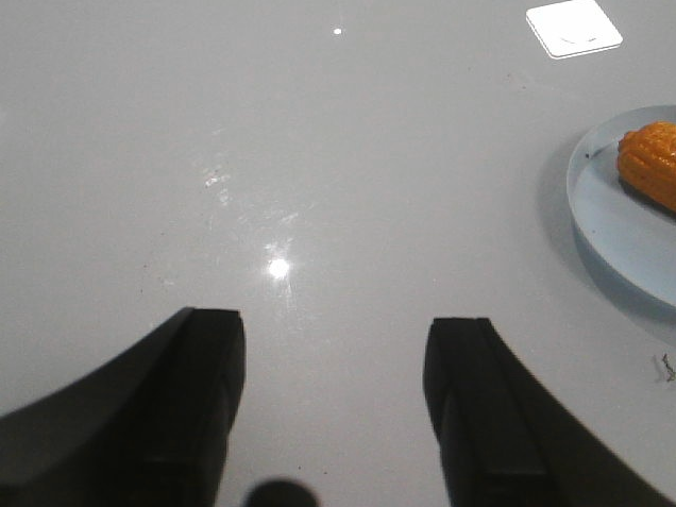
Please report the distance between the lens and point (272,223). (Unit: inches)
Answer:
roughly 15.8 in
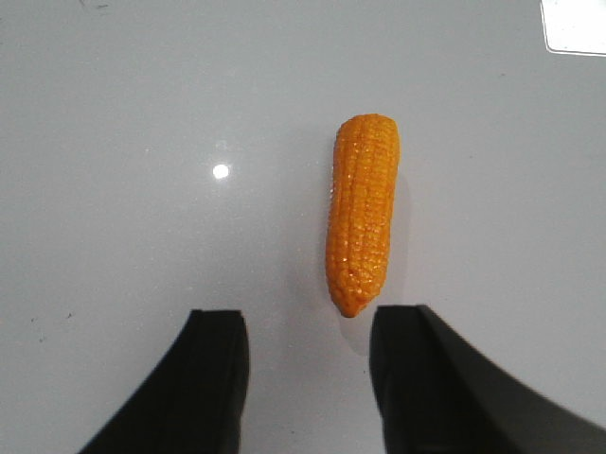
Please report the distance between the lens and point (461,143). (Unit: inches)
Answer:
roughly 13.8 in
